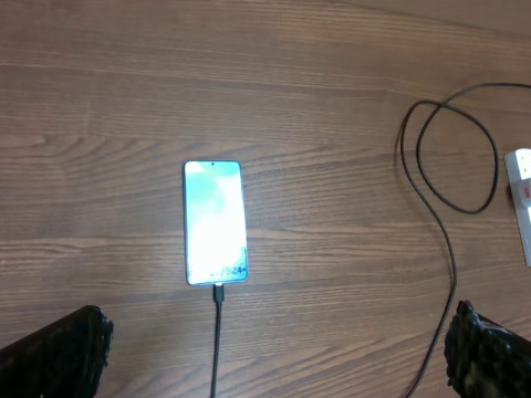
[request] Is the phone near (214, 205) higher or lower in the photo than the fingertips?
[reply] higher
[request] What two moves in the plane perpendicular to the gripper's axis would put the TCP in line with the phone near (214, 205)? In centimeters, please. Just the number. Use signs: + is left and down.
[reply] +8.9, +13.8
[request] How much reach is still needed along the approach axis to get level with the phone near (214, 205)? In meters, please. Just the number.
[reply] 0.342
